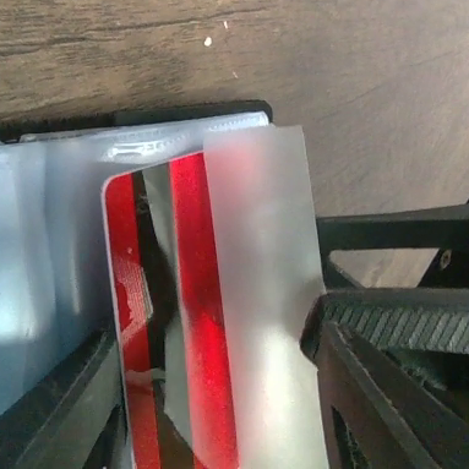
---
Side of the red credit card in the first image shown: left.
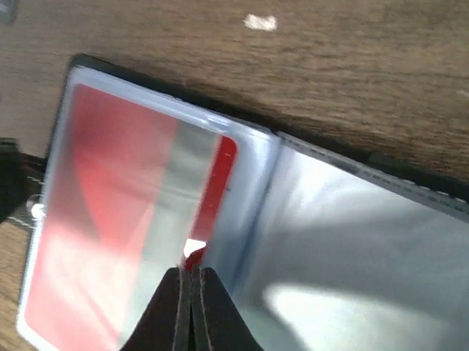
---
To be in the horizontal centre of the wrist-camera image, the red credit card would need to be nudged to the right.
